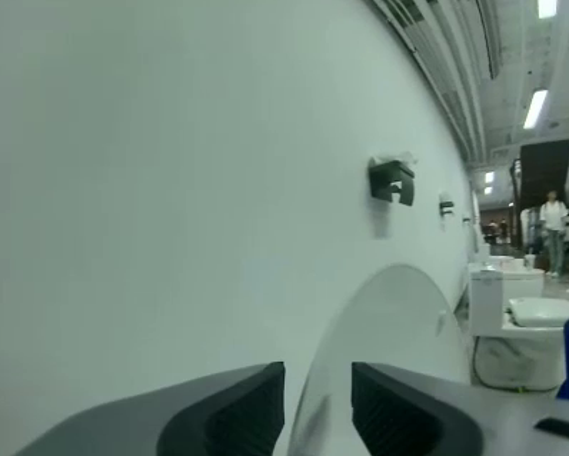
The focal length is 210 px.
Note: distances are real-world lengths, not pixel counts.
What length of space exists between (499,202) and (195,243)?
702.7 cm

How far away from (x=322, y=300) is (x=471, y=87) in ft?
10.675

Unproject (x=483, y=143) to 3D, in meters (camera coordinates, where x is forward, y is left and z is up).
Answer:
(3.158, -3.874, 1.875)

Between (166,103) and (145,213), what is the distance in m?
0.180

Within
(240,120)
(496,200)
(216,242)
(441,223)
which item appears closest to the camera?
(216,242)

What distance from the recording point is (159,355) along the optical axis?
257mm

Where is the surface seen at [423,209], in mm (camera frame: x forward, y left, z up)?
(1077, -786, 127)

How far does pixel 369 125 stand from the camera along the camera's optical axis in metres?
0.743

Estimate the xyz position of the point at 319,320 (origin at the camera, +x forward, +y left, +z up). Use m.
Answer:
(0.460, -0.077, -0.214)

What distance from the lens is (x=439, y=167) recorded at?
1552 mm

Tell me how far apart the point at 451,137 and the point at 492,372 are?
2.986 metres

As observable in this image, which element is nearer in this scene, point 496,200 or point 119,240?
point 119,240

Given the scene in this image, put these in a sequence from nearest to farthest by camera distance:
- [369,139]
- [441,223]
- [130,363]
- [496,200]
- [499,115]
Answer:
[130,363]
[369,139]
[441,223]
[499,115]
[496,200]

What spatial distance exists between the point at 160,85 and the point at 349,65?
2.364ft

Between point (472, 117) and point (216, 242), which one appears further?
point (472, 117)

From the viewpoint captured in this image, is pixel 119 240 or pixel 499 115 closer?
pixel 119 240

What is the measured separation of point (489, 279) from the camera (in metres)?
0.710

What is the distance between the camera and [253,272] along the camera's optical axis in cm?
37.7

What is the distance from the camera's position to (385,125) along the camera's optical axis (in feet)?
2.779

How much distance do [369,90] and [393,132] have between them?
8.96 inches

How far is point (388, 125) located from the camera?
2.838 ft

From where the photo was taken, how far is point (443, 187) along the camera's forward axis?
1.574m

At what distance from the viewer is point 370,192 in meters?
0.678
